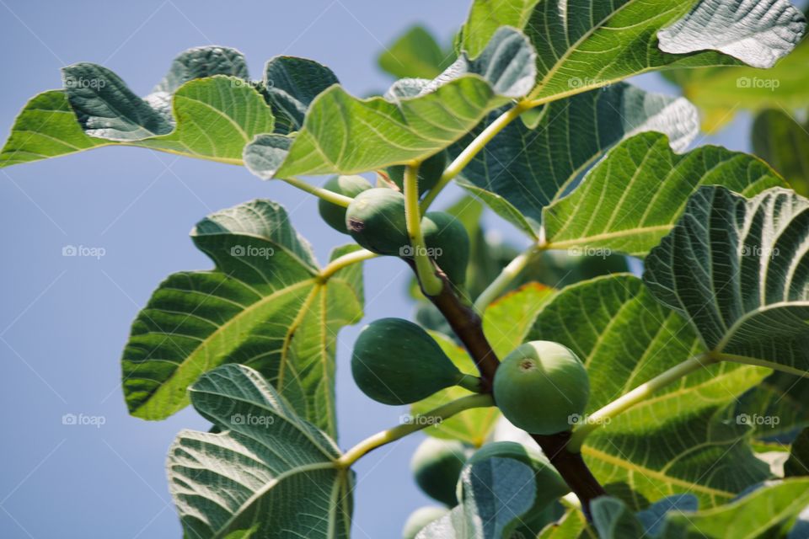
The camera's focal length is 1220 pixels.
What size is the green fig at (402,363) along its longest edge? ~2.1 inches
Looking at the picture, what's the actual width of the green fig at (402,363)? ~1.4 inches
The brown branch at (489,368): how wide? ~0.5 inches
